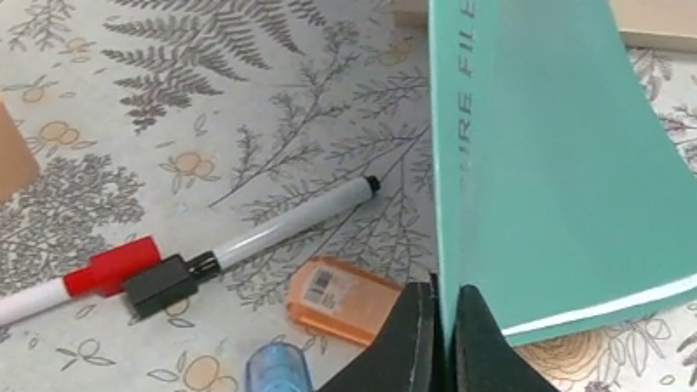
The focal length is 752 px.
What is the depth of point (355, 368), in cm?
9.9
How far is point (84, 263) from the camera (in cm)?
28.3
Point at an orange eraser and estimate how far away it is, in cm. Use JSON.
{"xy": [341, 300], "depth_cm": 27.0}
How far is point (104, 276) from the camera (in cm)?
26.9
